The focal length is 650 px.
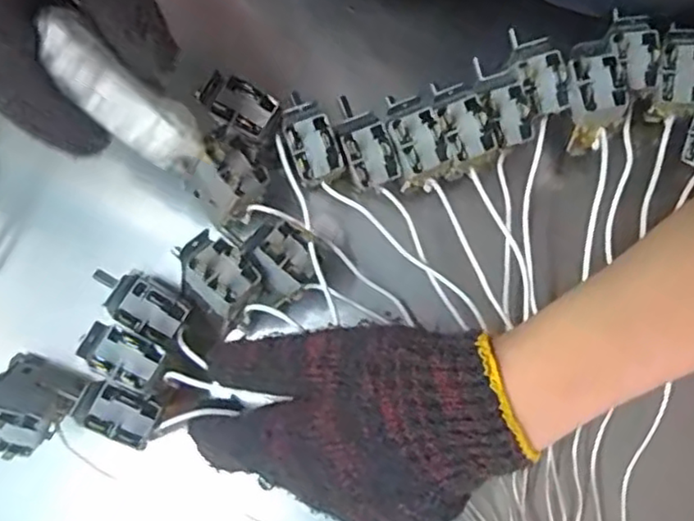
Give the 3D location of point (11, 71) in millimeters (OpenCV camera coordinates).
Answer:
(-119, -67, 238)

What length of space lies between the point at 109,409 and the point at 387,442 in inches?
5.24

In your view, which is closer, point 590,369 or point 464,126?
point 590,369

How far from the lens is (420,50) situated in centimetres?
41.3

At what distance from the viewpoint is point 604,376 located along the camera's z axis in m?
0.275

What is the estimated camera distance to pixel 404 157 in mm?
314

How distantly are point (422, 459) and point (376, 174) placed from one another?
137 millimetres

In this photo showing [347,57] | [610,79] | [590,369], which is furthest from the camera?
[347,57]

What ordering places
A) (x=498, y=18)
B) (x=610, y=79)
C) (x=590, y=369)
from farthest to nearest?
(x=498, y=18) → (x=610, y=79) → (x=590, y=369)

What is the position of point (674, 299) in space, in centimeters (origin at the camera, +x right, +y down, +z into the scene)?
(14.3, 1.8, 27.5)

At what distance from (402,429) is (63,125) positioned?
182 millimetres

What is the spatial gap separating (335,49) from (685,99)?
222mm

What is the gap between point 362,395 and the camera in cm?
27.8

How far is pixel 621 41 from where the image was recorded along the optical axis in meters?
0.321

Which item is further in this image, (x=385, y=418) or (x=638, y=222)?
(x=638, y=222)

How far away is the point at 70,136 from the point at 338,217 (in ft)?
0.514

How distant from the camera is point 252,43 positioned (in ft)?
1.445

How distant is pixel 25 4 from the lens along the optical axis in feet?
0.791

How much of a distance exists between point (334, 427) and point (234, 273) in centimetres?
8.6

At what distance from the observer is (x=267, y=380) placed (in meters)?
0.299

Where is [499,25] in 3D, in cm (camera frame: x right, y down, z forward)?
(9.5, -14.4, 39.1)

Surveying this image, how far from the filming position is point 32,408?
324mm
